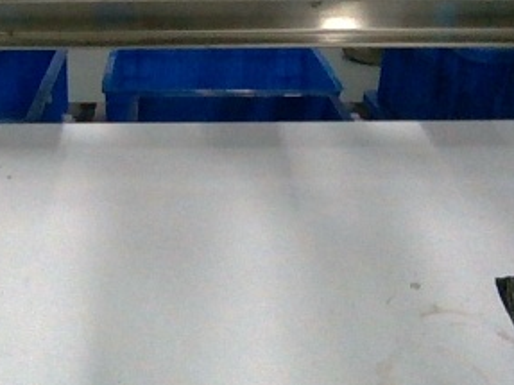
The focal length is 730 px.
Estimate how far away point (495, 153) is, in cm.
51.8
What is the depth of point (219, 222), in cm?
45.1
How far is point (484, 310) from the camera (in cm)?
38.4
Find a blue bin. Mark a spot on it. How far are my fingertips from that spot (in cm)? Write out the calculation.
Where the fingertips would meet: pixel (226, 277), depth ≈ 10.0 cm
Blue bin: pixel (287, 70), depth ≈ 158.2 cm
Ahead = object depth - fingertip depth = 158.2 - 10.0 = 148.2 cm
Right of the fingertips ≈ 26.0 cm
Down from the fingertips ≈ -11.5 cm
Distance = √(ahead² + right² + down²) = √(148.2² + 26.0² + (-11.5)²) = 150.9 cm
